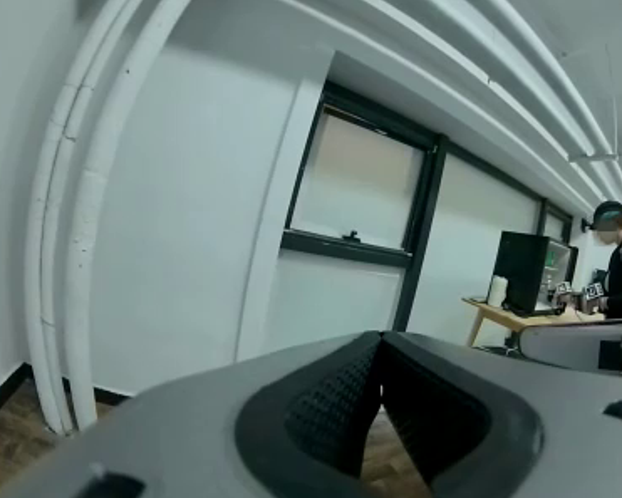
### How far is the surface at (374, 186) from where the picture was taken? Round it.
147 centimetres.

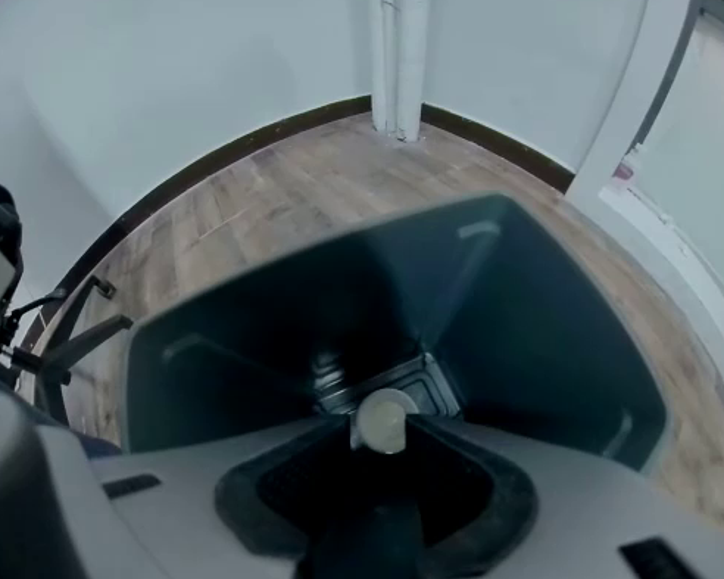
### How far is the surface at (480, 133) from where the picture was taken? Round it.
71 centimetres.

